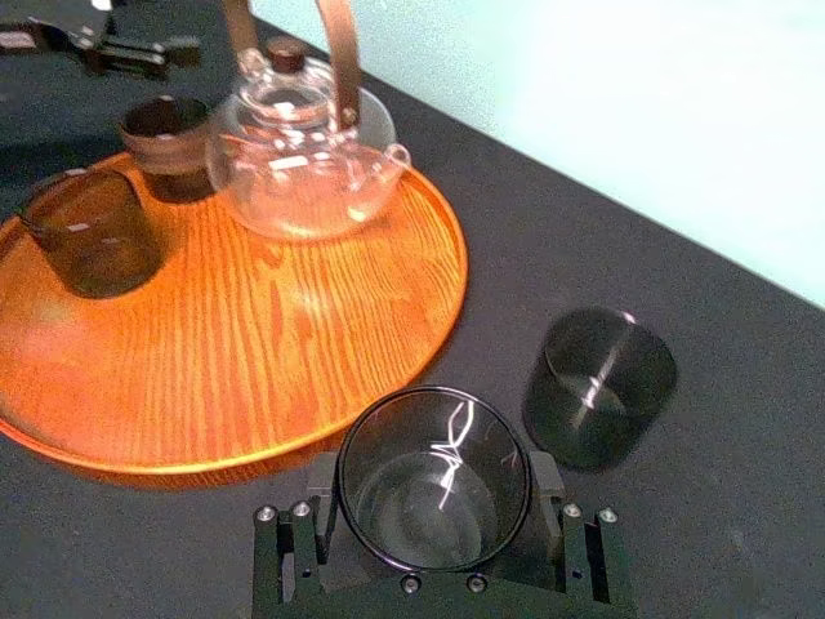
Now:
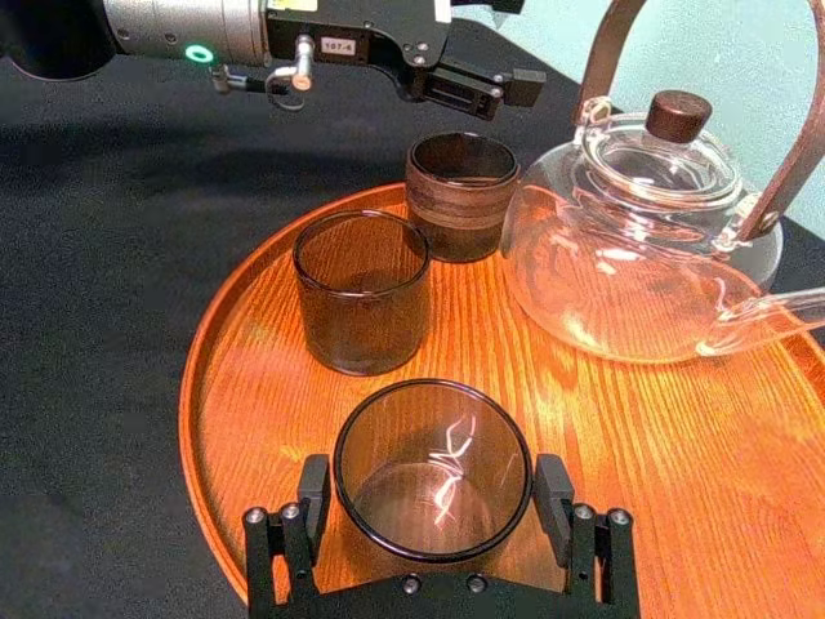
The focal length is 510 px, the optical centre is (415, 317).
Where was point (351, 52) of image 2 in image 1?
[30, 43]
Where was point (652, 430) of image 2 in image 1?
[334, 278]
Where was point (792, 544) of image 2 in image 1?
[415, 319]
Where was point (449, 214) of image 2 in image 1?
[164, 163]
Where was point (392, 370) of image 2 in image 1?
[138, 287]
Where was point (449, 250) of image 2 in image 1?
[179, 193]
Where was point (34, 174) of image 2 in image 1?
out of view
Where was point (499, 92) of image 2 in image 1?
[163, 59]
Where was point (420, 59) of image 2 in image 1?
[87, 42]
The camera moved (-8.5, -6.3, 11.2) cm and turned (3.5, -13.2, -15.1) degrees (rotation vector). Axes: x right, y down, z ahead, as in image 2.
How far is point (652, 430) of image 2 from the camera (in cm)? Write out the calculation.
In image 1: (334, 278)
Lens distortion: small
With the camera's turn undone = (334, 278) rotated by (-3.5, 13.2, 15.1) degrees = (460, 305)
Parallax in x = 460 - 652 = -192 px
Pixels from centre = 460 - 415 = 45 px
Depth = (focal length × move right - pixels from centre × move ahead) / parallax = (510 × (-8.5) - 45 × 11.2) / (-192) = (-4335 - 504) / (-192) = -4839 / (-192) = 25.2 cm
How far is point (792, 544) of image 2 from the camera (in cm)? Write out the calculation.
In image 1: (415, 319)
Lens distortion: small
With the camera's turn undone = (415, 319) rotated by (-3.5, 13.2, 15.1) degrees = (529, 366)
Parallax in x = 529 - 792 = -263 px
Pixels from centre = 529 - 415 = 114 px
Depth = (focal length × move right - pixels from centre × move ahead) / parallax = (510 × (-8.5) - 114 × 11.2) / (-263) = (-4335 - 1276.8) / (-263) = -5611.8 / (-263) = 21.3 cm
